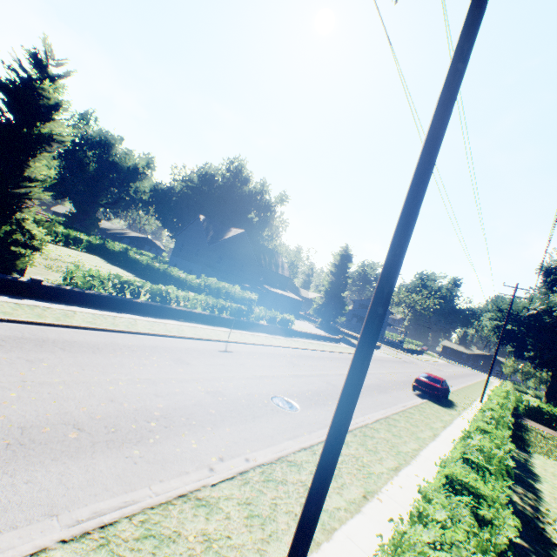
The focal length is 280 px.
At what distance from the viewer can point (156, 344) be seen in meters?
12.2

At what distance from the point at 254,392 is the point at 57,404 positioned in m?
6.20

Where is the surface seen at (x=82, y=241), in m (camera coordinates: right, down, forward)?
(-28.08, -5.29, 39.84)

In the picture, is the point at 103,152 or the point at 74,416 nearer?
the point at 74,416

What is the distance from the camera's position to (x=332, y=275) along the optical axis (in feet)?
170

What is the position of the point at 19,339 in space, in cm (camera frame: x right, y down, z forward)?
(-790, 187, 850)

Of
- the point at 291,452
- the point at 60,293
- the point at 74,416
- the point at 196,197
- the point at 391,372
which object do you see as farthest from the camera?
the point at 196,197

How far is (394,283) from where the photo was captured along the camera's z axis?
332cm

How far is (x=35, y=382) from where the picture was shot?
670 cm

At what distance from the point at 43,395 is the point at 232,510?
4.97 metres

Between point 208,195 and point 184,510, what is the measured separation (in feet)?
184

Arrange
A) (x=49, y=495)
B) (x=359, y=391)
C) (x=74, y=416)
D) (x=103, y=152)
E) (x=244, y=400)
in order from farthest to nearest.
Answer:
(x=103, y=152), (x=244, y=400), (x=74, y=416), (x=49, y=495), (x=359, y=391)

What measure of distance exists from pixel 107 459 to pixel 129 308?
38.6ft

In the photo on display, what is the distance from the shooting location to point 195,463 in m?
5.87

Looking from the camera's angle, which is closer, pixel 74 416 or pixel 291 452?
pixel 74 416

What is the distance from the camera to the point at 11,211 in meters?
12.2

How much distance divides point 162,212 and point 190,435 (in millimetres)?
58843

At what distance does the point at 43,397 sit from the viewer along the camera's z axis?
627 centimetres

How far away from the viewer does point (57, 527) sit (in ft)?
12.4

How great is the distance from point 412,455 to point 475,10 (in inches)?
452

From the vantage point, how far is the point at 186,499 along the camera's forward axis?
4785mm

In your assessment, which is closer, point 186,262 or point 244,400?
point 244,400

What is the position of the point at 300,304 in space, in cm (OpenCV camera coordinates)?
(421, 487, 5284)
